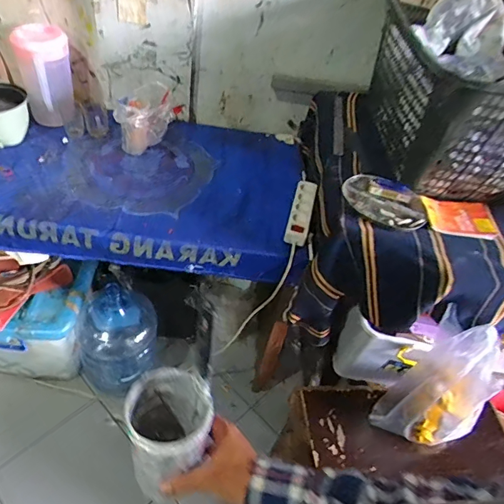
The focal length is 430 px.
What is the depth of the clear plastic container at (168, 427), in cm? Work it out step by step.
Edges: (167, 366), (167, 503)
Actual size ≈ 17.4 cm
Size in pixels = 503 - 366 = 137 px
Depth = focal length · actual size / size in pixels = 430 · 17.4 / 137 = 54.6 cm
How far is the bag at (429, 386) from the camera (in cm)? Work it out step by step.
Edges: (388, 432), (493, 327)
Actual size ≈ 33.9 cm
Size in pixels = √((493 - 388)² + (432 - 327)²) = 148 px
Depth = focal length · actual size / size in pixels = 430 · 33.9 / 148 = 98.5 cm
